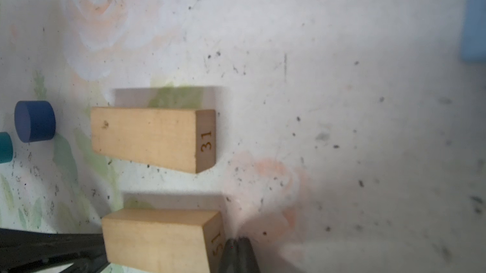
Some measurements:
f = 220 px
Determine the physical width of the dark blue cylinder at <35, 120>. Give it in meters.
0.030 m
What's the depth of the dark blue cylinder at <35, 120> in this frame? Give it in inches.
It's 6.3 in away.
